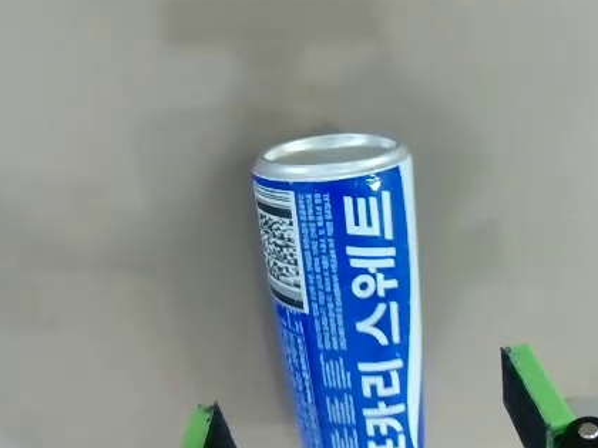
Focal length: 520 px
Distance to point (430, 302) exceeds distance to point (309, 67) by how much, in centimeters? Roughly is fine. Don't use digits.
Four centimetres
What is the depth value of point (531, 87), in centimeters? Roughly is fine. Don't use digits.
Nineteen centimetres
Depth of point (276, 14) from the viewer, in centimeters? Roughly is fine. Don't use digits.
Seventeen centimetres
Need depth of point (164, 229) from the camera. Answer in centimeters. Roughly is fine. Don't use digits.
Eighteen centimetres
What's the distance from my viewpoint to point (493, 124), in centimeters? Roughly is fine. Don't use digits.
Twenty centimetres
